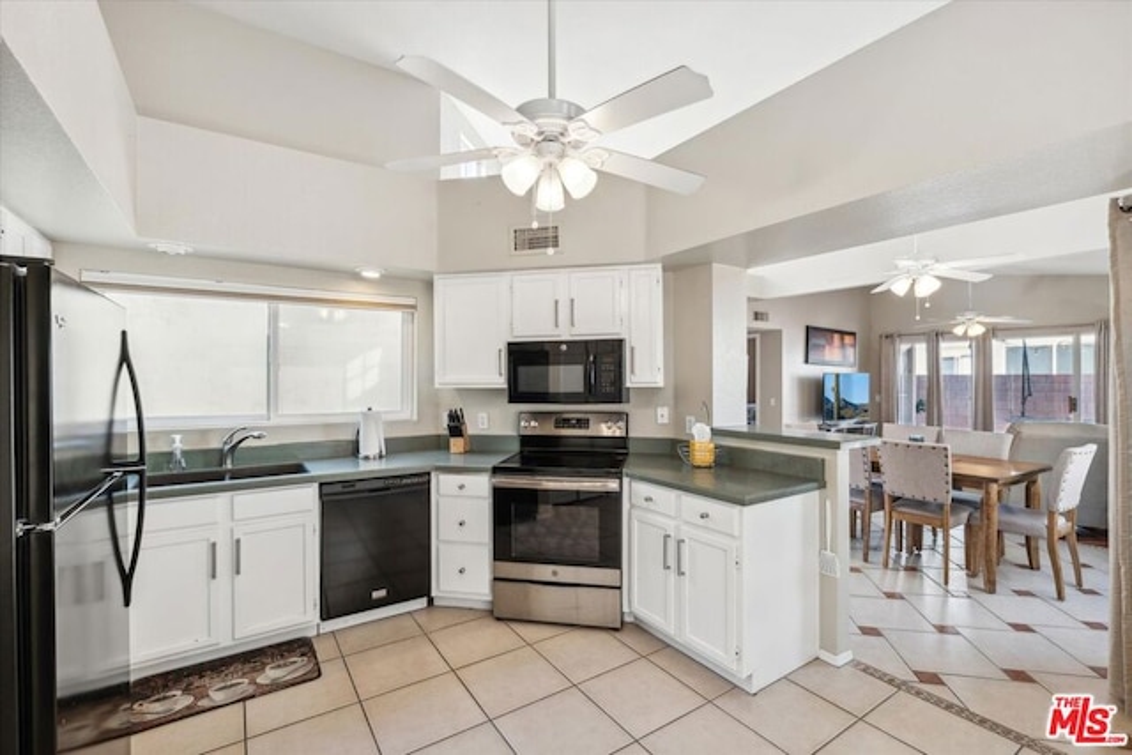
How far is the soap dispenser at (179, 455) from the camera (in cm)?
281.2
